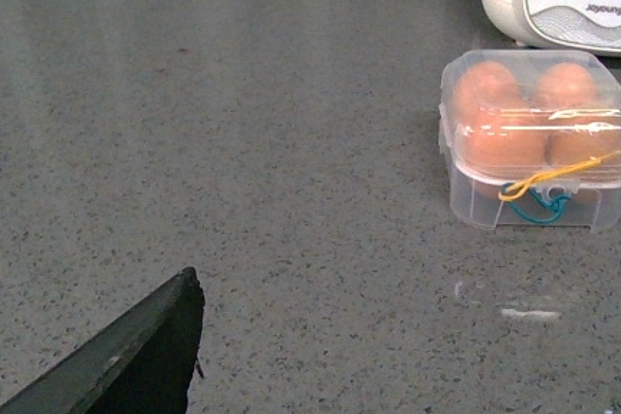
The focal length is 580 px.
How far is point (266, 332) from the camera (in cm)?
23.9
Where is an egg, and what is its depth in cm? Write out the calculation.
Location: (568, 85)
Edge pixels: (535, 85), (595, 85)
Apparent span = 595 - 535 = 60 px
Physical span: about 3.3 cm
Depth = focal length * physical span / apparent span = 580 * 3.3 / 60 = 31.9 cm
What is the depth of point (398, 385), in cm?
22.0
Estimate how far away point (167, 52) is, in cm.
49.5
